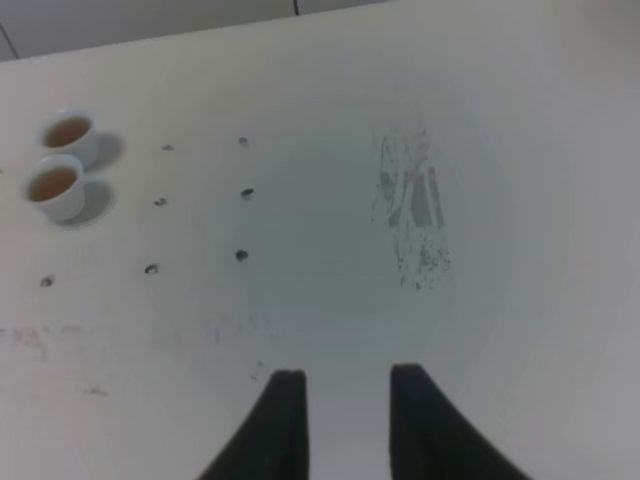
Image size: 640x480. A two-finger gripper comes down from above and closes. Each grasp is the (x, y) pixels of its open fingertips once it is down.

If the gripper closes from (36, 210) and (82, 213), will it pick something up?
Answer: No

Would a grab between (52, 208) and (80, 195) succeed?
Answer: No

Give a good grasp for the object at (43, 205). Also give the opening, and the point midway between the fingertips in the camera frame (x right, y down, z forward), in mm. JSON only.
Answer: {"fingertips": [[24, 223], [105, 177]], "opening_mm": 79, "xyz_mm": [-226, -40, 544]}

